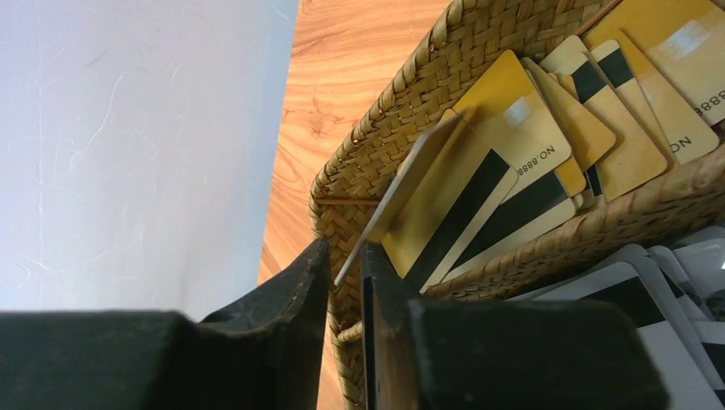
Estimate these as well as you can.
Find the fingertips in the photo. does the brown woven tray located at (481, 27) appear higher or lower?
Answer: Higher.
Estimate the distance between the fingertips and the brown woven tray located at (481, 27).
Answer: 97 mm.
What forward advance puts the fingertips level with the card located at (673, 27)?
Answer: 35 mm.
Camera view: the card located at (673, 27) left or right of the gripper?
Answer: Right.
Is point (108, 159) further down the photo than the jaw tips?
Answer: No.
